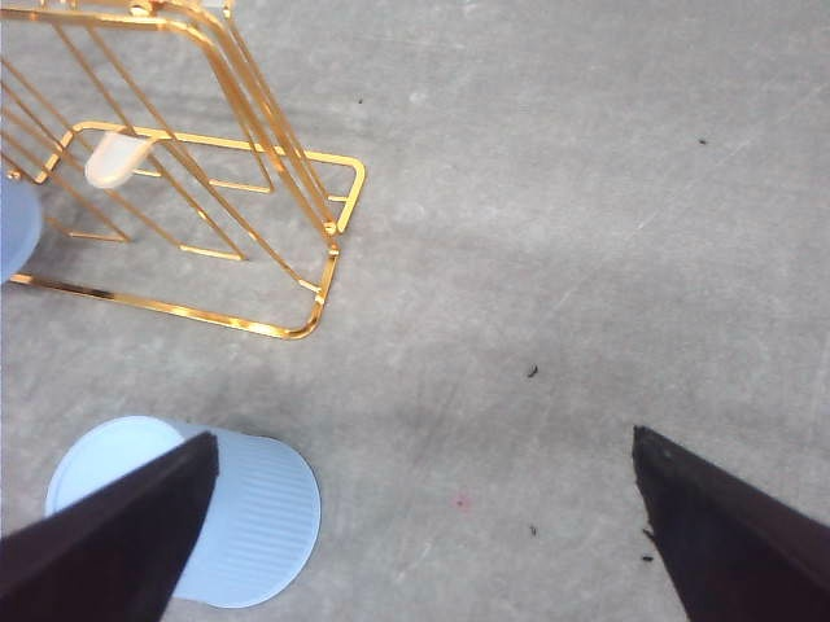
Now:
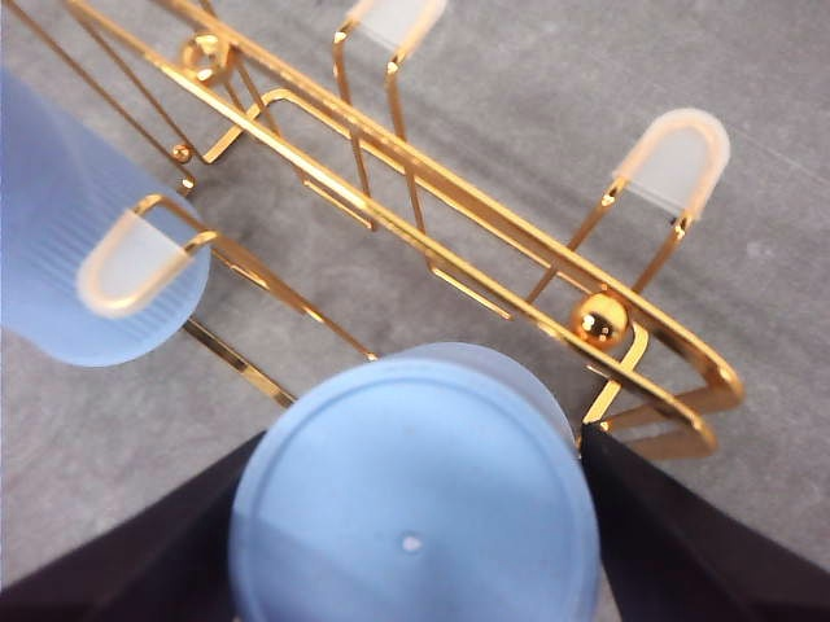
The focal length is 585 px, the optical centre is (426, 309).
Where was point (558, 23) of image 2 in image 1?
[254, 22]
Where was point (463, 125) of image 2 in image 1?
[209, 98]
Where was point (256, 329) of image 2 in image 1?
[101, 268]
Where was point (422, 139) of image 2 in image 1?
[186, 117]
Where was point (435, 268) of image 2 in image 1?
[213, 183]
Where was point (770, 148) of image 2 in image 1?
[406, 40]
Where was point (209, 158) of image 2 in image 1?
[40, 179]
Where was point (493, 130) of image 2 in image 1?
hidden
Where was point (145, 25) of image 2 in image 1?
out of view
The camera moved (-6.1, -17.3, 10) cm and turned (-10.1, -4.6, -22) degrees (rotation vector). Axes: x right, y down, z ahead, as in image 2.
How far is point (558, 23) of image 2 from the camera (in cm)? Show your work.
In image 1: (254, 22)
Lens distortion: small
With the camera's turn undone = (254, 22) rotated by (10.1, 4.6, 22) degrees = (438, -154)
Shift in y = -154 - 23 = -177 px
Pixels from centre = -154 - 309 = -463 px
Depth = (focal length · move down - pixels from centre · move ahead) / shift = (585 · (-17.3) - (-463) · 10) / (-177) = (-10120.5 - (-4630)) / (-177) = -5490.5 / (-177) = 31.0 cm
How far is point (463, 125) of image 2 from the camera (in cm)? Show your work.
In image 1: (209, 98)
Lens distortion: small
With the camera's turn undone = (209, 98) rotated by (10.1, 4.6, 22) degrees = (363, -84)
Shift in y = -84 - 125 = -209 px
Pixels from centre = -84 - 309 = -393 px
Depth = (focal length · move down - pixels from centre · move ahead) / shift = (585 · (-17.3) - (-393) · 10) / (-209) = (-10120.5 - (-3930)) / (-209) = -6190.5 / (-209) = 29.6 cm
